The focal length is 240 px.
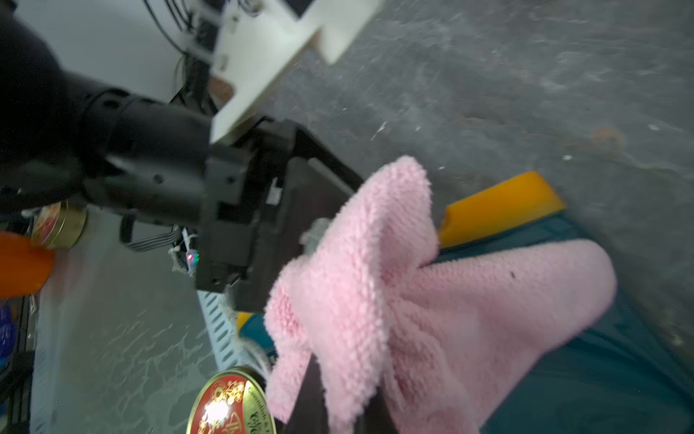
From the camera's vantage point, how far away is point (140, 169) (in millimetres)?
104

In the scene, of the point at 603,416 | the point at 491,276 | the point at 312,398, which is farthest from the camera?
the point at 603,416

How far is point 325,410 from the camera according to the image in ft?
0.196

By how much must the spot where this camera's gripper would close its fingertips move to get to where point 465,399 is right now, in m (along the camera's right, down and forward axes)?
(0.036, 0.005, -0.015)

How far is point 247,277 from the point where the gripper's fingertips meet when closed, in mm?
52

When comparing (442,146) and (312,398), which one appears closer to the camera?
(312,398)

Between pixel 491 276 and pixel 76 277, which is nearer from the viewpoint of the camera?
pixel 491 276

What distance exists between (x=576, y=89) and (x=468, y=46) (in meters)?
0.107

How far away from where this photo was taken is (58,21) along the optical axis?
35.2 centimetres

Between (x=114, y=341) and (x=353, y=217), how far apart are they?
1.550ft

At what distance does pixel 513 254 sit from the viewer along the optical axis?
0.127 metres

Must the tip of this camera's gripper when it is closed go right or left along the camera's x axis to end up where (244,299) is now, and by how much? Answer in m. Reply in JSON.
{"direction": "left", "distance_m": 0.045}

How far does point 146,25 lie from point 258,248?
20.60 inches

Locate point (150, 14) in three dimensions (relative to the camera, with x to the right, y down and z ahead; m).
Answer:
(-0.310, -0.309, 0.397)

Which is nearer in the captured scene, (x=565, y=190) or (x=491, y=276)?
(x=491, y=276)

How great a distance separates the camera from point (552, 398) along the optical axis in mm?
155

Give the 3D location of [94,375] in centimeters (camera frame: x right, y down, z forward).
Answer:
(-36.1, 21.8, 35.5)

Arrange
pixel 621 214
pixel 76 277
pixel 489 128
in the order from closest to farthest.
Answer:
pixel 621 214 < pixel 489 128 < pixel 76 277

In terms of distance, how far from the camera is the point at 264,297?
10.3cm

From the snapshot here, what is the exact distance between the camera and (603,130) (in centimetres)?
18.8

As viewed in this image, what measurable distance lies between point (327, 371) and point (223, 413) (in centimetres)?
20.5

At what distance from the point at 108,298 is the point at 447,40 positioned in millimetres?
597

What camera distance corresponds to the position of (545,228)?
0.482 ft

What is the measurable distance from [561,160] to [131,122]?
0.926ft

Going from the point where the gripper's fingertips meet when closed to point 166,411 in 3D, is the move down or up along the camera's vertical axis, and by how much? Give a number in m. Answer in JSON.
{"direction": "down", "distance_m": 0.161}

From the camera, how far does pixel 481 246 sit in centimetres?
15.3

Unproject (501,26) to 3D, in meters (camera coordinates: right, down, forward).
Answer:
(0.165, -0.180, 0.248)
